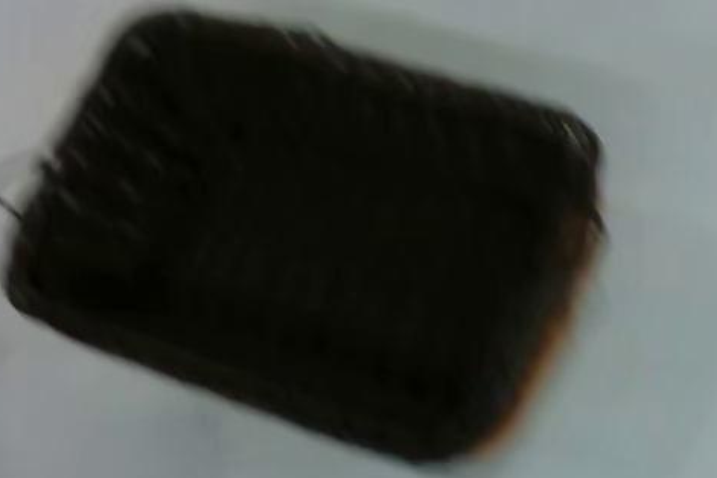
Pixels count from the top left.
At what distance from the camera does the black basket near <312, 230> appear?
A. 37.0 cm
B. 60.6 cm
B
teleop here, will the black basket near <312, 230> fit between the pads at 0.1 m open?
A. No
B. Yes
A
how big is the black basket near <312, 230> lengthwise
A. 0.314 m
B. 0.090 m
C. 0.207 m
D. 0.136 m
A
